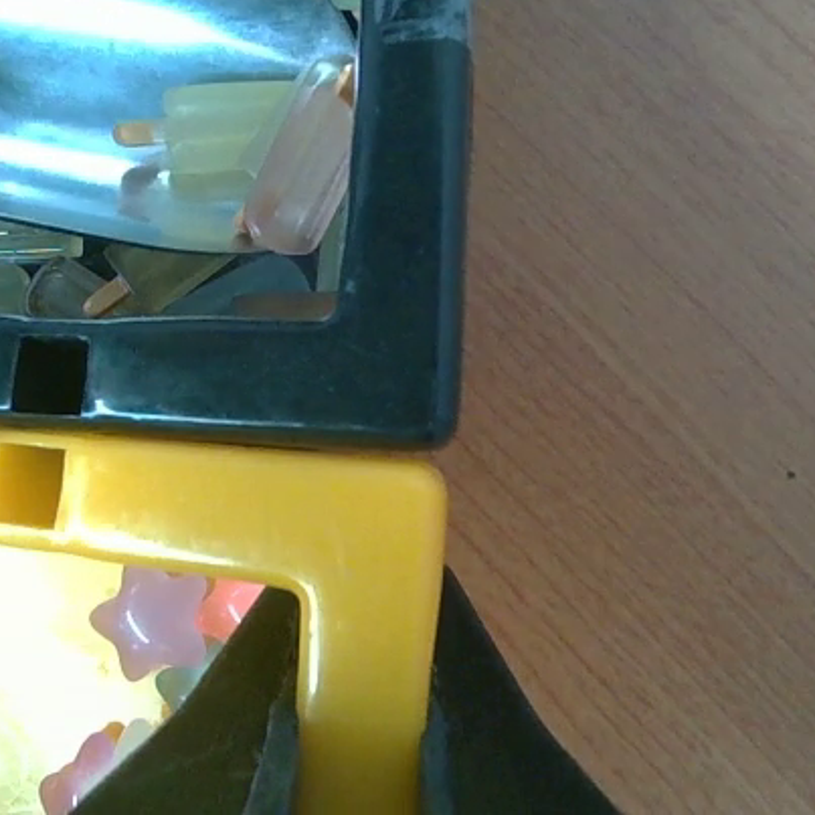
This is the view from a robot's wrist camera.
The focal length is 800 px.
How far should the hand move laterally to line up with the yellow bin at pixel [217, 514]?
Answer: To be in line with the yellow bin at pixel [217, 514], the fingertips should slide 0.013 m left.
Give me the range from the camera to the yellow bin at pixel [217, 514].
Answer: Looking through the camera, the yellow bin at pixel [217, 514] is about 0.068 m away.
